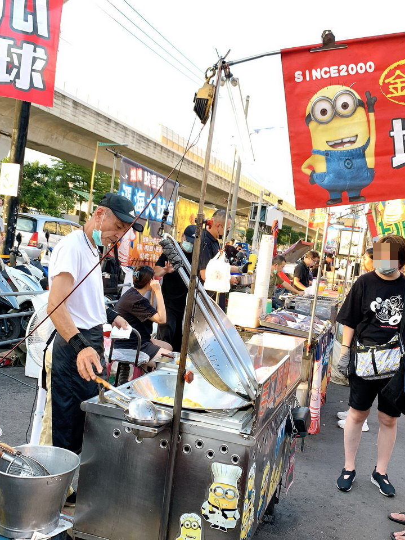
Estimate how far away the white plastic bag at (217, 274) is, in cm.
432.8
